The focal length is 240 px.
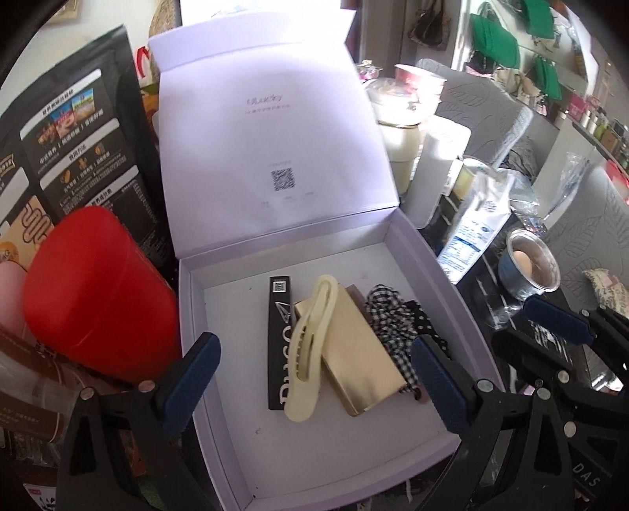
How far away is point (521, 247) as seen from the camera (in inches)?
9.39

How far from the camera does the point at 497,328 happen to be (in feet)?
0.709

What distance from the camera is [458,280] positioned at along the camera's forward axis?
0.789 feet

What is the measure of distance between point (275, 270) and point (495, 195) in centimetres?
22.9

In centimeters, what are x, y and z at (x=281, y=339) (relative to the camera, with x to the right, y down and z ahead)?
(-2.6, 5.9, 18.7)

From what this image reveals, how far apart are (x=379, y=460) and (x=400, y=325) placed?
0.399 ft

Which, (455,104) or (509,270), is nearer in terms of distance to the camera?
(509,270)

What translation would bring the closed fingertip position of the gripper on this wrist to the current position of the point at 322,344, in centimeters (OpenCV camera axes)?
(0.6, 1.9, 2.9)

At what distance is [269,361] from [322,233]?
128mm

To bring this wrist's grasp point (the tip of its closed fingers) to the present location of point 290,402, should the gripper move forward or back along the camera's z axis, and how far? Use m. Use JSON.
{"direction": "forward", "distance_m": 0.023}

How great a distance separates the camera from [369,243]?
0.890 feet

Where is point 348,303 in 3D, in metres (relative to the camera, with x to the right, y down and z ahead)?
(0.029, 0.030, 0.192)

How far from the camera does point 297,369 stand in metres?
0.156

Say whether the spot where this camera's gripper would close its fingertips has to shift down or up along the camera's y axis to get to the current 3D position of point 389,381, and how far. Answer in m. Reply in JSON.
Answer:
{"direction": "down", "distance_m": 0.049}

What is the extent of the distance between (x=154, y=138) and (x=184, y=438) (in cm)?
28.8

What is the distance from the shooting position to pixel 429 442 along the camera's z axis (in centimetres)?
15.0

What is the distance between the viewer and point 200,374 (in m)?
0.085

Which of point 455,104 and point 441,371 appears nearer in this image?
point 441,371

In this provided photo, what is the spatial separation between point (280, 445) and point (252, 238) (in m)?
0.182

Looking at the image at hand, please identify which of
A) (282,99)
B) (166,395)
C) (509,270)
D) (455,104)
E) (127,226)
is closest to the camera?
(166,395)

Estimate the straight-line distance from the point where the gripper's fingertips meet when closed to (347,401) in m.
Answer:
0.070

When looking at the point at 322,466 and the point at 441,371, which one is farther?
the point at 322,466

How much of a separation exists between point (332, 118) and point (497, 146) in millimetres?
433

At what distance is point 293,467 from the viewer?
0.479 ft

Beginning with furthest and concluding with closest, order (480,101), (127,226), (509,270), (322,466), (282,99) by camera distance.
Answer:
(480,101)
(509,270)
(282,99)
(127,226)
(322,466)

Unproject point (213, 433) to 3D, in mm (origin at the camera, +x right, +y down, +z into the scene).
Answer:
(-73, 123, 135)

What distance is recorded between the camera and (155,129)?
0.594ft
